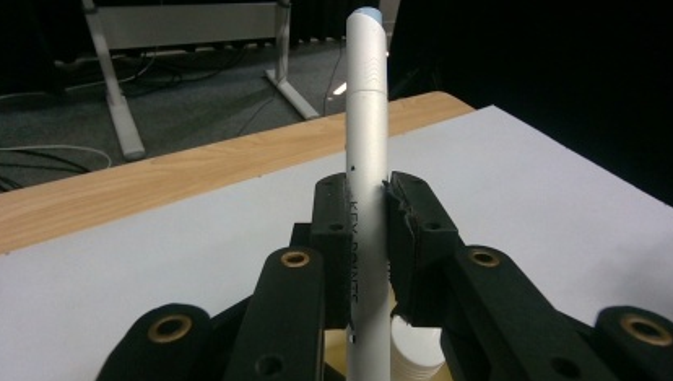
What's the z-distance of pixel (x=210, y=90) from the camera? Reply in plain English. Relative to the camera, pixel (x=210, y=90) sits at a depth of 174.0 cm.
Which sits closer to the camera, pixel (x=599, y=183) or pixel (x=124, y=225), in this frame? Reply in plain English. Between pixel (x=124, y=225) and pixel (x=599, y=183), the nearer to the camera turns out to be pixel (x=124, y=225).
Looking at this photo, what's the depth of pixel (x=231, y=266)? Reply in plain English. From where the picture was taken, pixel (x=231, y=266) is about 27.0 cm away.
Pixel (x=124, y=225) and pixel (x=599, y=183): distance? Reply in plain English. The segment joining pixel (x=124, y=225) and pixel (x=599, y=183) has a length of 52.1 cm.
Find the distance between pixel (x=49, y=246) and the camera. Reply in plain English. The depth at pixel (x=49, y=246) is 25.9 cm.
